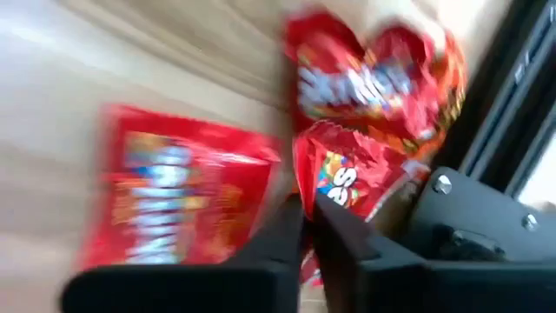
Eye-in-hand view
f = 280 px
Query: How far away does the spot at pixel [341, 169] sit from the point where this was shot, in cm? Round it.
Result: 12 centimeters
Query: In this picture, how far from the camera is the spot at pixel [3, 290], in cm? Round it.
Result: 11 centimeters
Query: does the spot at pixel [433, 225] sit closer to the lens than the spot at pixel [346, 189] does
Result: No
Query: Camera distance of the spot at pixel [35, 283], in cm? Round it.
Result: 12 centimeters
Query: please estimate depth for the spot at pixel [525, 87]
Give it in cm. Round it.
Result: 17 centimeters
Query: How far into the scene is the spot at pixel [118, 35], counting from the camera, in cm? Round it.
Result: 10 centimeters
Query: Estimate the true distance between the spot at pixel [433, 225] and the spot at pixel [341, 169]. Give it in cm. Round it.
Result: 9 centimeters
